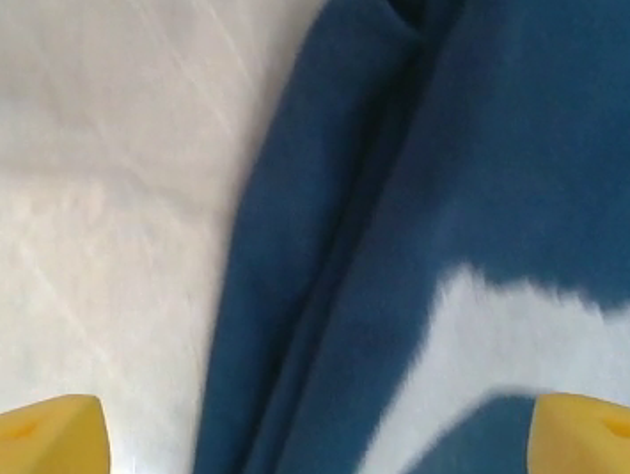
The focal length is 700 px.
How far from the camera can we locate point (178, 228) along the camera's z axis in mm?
146

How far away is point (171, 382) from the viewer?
6.08 inches

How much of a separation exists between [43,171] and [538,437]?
0.100 m

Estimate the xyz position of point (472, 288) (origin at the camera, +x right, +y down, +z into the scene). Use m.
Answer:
(0.029, 0.009, 0.130)

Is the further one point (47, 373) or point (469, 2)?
point (47, 373)

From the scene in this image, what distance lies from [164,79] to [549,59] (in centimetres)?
7.4

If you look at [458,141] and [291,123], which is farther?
[291,123]

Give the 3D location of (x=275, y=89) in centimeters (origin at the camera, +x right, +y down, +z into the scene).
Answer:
(-0.8, -3.1, 14.4)

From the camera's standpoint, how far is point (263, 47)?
0.141 metres

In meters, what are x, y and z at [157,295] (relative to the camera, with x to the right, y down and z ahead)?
(-0.033, 0.012, 0.149)

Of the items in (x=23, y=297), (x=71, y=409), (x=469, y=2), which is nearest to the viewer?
(x=71, y=409)

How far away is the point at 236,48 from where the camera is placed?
0.139 meters

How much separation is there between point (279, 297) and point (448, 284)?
39 millimetres

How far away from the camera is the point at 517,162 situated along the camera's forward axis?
0.125 metres

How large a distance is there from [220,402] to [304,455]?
30 mm

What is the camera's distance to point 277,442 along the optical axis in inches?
5.67

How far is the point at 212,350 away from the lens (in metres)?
0.155

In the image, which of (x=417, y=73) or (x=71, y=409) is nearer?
(x=71, y=409)

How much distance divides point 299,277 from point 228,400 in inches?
1.29

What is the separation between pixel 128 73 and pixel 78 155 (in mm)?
19

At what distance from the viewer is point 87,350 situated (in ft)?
0.484

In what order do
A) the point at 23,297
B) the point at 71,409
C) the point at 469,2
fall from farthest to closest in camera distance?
the point at 23,297 → the point at 469,2 → the point at 71,409

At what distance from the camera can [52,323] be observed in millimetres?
144
